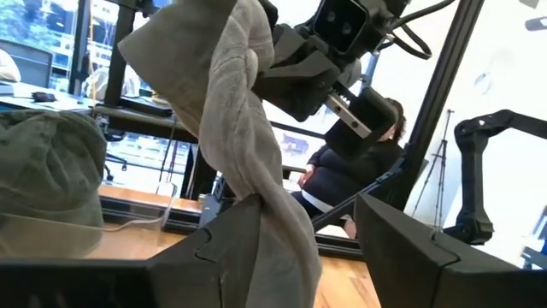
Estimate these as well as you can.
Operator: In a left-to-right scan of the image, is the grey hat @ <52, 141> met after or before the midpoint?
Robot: Before
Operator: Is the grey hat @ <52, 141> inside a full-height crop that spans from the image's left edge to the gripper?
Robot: Yes
